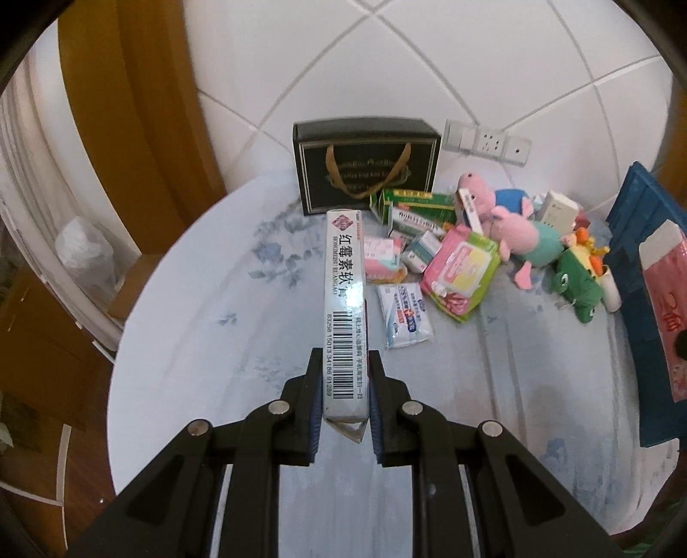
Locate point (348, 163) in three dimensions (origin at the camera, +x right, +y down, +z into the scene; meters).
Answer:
(0.011, -0.238, 0.454)

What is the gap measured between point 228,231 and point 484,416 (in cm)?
58.9

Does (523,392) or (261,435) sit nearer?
(261,435)

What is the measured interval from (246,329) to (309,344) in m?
0.105

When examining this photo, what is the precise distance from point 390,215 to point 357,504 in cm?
45.1

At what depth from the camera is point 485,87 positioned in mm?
415

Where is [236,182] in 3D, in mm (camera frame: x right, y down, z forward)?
(-327, -334, 722)

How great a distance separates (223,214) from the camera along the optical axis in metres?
0.577

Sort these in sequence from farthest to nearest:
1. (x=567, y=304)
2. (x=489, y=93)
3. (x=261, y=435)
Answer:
(x=489, y=93) > (x=567, y=304) > (x=261, y=435)

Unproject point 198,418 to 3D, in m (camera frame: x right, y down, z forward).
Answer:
(-0.201, 0.179, 0.299)

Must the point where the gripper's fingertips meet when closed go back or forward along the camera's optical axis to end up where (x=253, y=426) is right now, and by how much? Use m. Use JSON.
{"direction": "back", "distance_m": 0.062}

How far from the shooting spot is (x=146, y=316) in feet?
1.335

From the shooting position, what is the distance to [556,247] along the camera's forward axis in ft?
1.221

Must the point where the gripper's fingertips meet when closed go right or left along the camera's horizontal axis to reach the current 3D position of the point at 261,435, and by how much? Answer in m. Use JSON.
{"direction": "left", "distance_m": 0.023}

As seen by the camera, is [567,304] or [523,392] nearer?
[523,392]

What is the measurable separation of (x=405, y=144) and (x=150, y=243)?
86.5 centimetres

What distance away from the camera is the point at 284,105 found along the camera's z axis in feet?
1.736

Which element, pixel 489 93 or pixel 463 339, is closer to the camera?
pixel 463 339

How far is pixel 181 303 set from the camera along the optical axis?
42.3 cm

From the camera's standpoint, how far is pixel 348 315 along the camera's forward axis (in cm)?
11.0

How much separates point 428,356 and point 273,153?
0.635 m

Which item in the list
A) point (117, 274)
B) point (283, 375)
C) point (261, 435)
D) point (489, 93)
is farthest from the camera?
point (117, 274)

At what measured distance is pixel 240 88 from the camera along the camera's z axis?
48.5 centimetres

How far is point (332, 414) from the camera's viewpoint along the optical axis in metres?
0.096

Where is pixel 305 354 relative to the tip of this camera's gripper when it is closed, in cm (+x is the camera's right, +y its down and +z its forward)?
(-5.2, 5.5, 23.1)

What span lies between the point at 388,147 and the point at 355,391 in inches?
18.08

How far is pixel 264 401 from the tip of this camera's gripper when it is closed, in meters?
0.244
